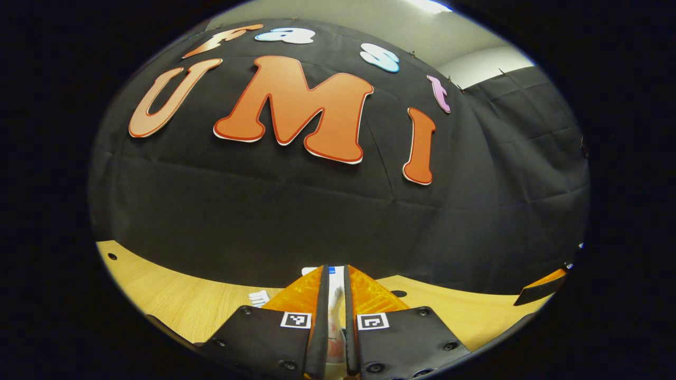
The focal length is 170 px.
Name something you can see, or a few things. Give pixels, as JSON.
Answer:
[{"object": "toothpaste tube", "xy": [334, 301]}]

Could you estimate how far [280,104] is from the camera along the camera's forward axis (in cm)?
33.8

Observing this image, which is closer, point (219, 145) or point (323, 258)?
point (219, 145)

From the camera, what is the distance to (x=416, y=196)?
570 mm

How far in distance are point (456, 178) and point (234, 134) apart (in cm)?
87.5

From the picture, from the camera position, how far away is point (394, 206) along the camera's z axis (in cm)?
52.2

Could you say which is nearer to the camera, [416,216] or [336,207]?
[336,207]

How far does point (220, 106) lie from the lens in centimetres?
27.2

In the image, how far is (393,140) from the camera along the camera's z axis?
50.2 centimetres

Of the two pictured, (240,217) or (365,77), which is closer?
(240,217)

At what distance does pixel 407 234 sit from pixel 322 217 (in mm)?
340

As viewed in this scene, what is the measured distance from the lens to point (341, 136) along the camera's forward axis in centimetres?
42.0

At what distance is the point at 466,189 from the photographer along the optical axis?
2.162ft

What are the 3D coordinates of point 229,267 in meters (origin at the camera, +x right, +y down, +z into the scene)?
(-0.266, 0.203, 0.311)

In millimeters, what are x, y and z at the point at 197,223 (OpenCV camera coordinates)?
(-321, 76, 276)

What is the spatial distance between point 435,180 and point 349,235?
0.453 m

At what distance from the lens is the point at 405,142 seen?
52.8 cm

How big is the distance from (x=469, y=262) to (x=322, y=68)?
1.071 m
